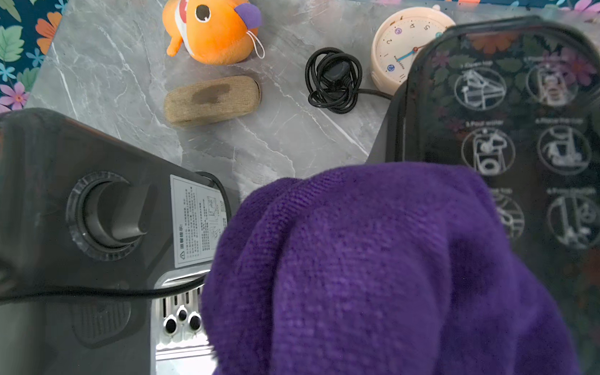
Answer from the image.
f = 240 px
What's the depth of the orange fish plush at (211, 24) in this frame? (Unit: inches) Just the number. 13.8
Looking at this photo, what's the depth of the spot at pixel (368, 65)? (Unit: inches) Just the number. 15.9
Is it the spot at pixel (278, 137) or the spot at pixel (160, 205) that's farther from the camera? spot at pixel (278, 137)
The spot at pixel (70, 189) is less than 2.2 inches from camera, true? no
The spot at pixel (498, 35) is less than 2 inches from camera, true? no
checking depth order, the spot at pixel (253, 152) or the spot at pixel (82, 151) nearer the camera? spot at pixel (82, 151)
